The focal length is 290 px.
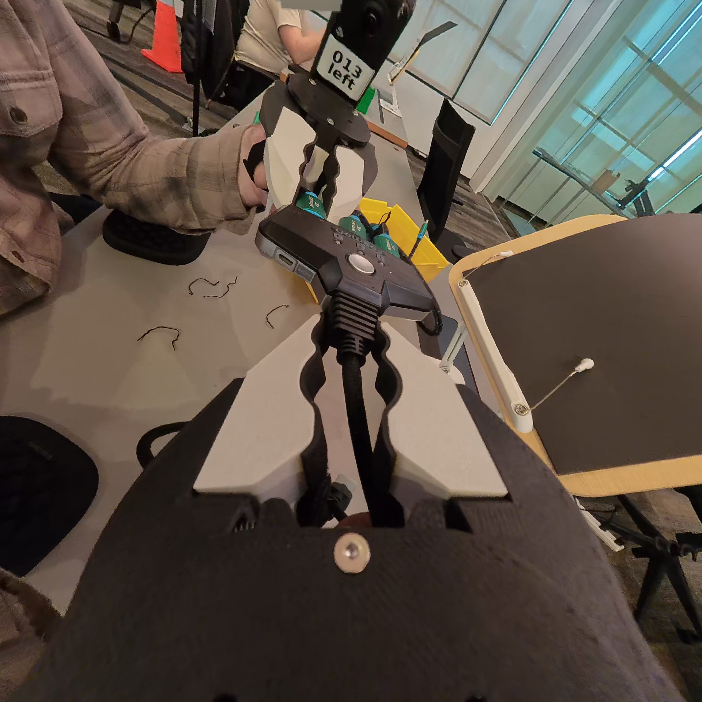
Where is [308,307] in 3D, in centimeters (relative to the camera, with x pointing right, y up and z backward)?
(-7.4, 7.6, -51.1)

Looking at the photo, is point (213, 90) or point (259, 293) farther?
point (213, 90)

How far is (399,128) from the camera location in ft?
6.018

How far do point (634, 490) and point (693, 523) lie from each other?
8.671ft

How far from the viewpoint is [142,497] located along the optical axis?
0.201ft

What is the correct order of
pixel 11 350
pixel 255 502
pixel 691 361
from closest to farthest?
1. pixel 255 502
2. pixel 691 361
3. pixel 11 350

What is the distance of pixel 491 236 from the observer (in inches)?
146.92

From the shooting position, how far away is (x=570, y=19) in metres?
3.600

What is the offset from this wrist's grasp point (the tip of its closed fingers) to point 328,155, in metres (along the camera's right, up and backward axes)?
(-0.019, 0.147, -0.092)

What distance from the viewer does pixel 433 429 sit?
7.8cm

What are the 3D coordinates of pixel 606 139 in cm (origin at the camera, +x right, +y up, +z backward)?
(358.2, 297.2, -413.1)

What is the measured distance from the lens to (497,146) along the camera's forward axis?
451.7cm

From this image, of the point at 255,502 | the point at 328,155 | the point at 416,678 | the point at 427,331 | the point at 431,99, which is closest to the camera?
the point at 416,678

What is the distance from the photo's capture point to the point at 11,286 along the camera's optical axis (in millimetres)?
302

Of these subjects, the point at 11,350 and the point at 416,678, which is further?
the point at 11,350

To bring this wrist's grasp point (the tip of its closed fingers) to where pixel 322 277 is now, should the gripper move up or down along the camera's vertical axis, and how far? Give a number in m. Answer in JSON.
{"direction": "up", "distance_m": 0.018}

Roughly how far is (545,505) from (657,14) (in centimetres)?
609.8

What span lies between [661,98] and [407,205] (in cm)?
533.1

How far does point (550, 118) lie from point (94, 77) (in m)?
5.588

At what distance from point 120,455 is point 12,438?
0.248ft

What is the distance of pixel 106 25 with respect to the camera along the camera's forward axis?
2.692m

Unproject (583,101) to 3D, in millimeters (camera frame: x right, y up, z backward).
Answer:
(3090, 3308, -3910)

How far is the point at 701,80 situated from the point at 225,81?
568.1 centimetres

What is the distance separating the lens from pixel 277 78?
1828 mm

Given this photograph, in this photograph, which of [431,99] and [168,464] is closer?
[168,464]

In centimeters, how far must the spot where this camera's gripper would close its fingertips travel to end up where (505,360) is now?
25.0

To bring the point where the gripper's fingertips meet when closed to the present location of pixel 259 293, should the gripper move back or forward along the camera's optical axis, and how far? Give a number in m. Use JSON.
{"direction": "forward", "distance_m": 0.332}
